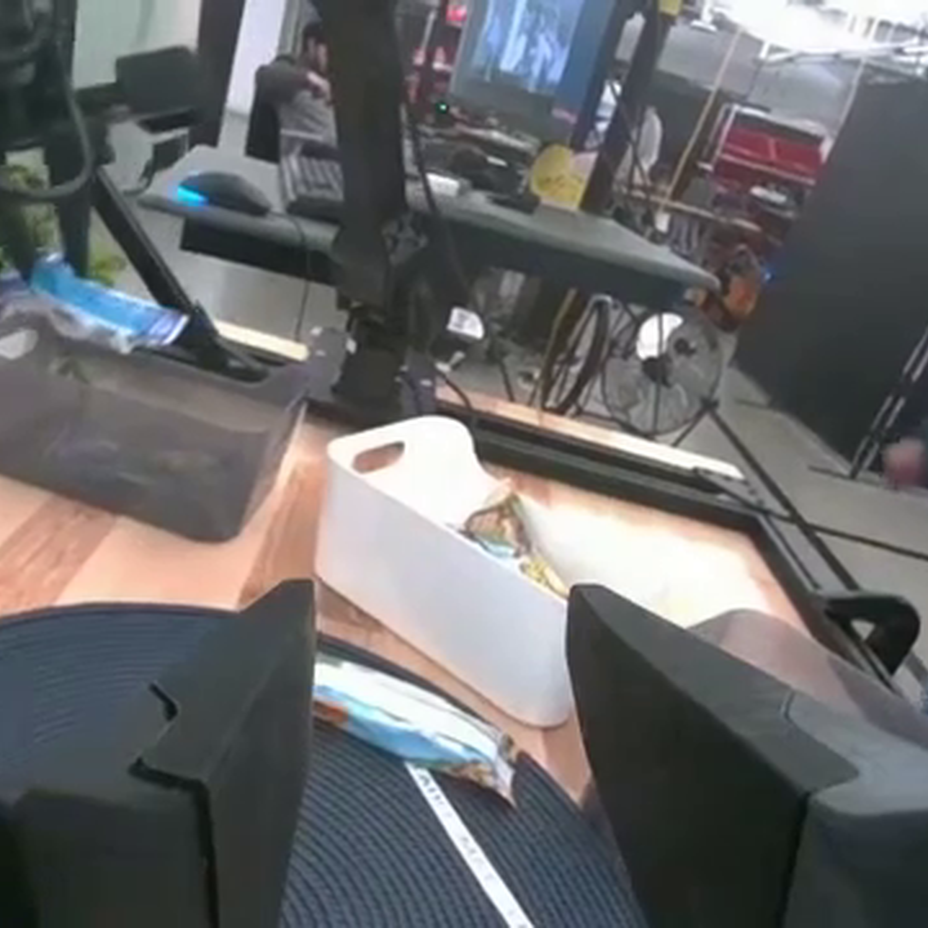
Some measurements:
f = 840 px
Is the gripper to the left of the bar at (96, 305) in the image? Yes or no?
No
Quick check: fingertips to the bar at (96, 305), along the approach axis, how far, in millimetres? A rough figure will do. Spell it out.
Three hundred thirty-nine millimetres
